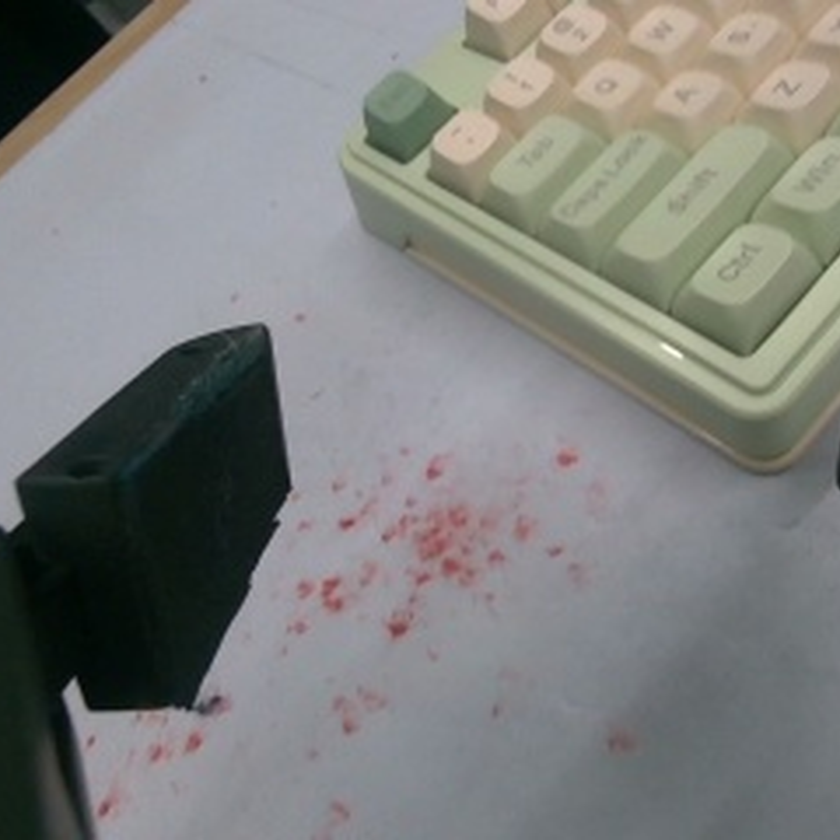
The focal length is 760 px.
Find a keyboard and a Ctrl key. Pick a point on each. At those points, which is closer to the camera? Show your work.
Keyboard: at (708, 180), depth: about 14.7 cm
Ctrl key: at (407, 113), depth: about 18.4 cm
Depths: 14.7 < 18.4
Closer: keyboard
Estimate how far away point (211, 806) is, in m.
0.15
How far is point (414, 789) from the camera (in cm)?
14.1
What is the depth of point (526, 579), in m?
0.15
